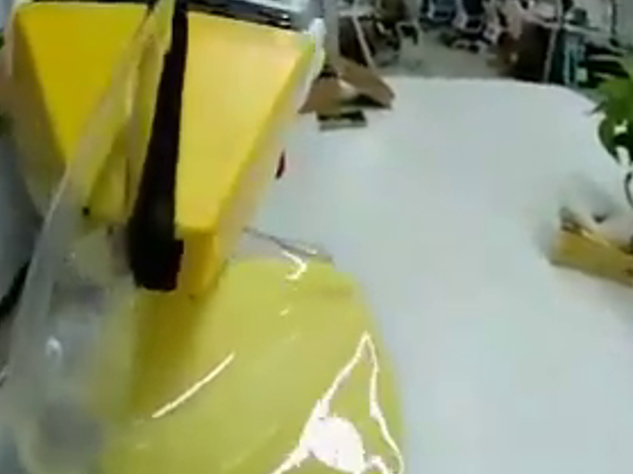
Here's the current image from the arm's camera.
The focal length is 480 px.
[request] Is the point at (495, 5) farther from the camera than the point at (572, 298), or is it the other way around? Return JSON.
[reply] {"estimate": "point at (495, 5)"}
[request] Is the point at (522, 1) farther from the camera than the point at (316, 198), or is it the other way around? Return JSON.
[reply] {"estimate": "point at (522, 1)"}
[request] Is the point at (538, 452) farther from the camera than the point at (629, 284), or is it the other way around? Return JSON.
[reply] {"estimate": "point at (629, 284)"}
